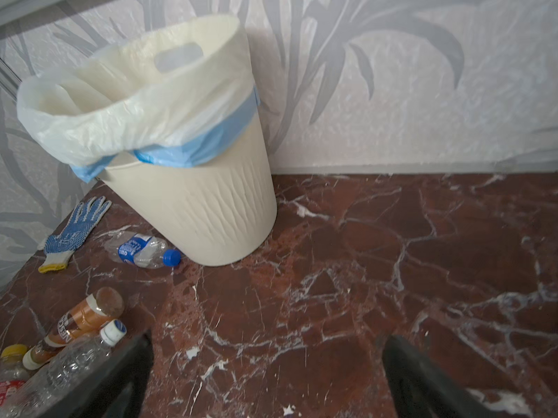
| excess range of the spot at column 352, row 148 relative to the spot at column 532, row 280 | 19 cm |
| viewer distance to the spot at column 294, row 371 | 31 cm |
| the spot at column 532, row 280 to the spot at column 366, row 377 straight line | 25 cm |
| the spot at column 498, row 76 depth (from camera) | 38 cm |
| depth of the spot at column 132, row 58 | 37 cm |
